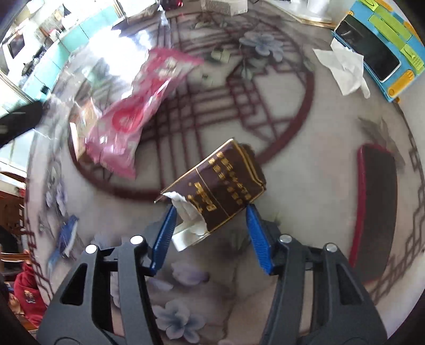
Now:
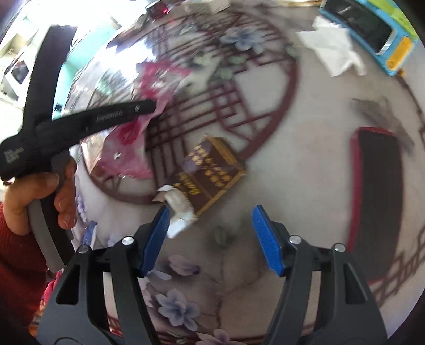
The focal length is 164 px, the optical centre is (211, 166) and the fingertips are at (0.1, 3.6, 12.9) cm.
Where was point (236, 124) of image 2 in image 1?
[257, 123]
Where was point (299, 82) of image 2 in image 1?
[314, 95]
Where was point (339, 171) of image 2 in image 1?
[346, 181]
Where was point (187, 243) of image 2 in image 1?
[195, 249]
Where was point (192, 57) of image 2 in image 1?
[209, 52]
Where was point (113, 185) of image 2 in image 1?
[103, 176]
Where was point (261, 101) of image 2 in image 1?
[280, 106]
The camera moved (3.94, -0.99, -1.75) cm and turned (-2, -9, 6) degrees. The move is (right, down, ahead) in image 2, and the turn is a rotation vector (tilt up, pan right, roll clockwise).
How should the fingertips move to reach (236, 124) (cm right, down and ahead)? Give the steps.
Match in image 1: (257, 123)
Lens distortion: small
Corrected for the turn = (257, 123) rotated by (2, 9, -6) degrees = (281, 108)
Parallax in x = 281 - 236 = 45 px
Pixels from centre = 281 - 211 = 70 px
Depth = (focal length · move right - pixels from centre · move ahead) / parallax = (164 · 3.94 - 70 · (-1.75)) / 45 = (646.16 - (-122.5)) / 45 = 768.66 / 45 = 17.1 cm
Right of the camera ≈ 2.7 cm
Down from the camera ≈ -4.6 cm
Offset = (right, down, depth) - fingertips = (2.7, -4.6, 17.1) - (0.1, 3.6, 12.9) = (2.6, -8.2, 4.2) cm
Would the fingertips close on that exact spot? no
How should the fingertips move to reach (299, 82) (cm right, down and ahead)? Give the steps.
Match in image 1: (314, 95)
Lens distortion: too large to triangulate
Estimated depth ≈ 15.4 cm
Right of the camera ≈ 10.4 cm
Down from the camera ≈ -9.8 cm
Offset = (right, down, depth) - fingertips = (10.4, -9.8, 15.4) - (0.1, 3.6, 12.9) = (10.3, -13.4, 2.5) cm
Would the fingertips close on that exact spot? no
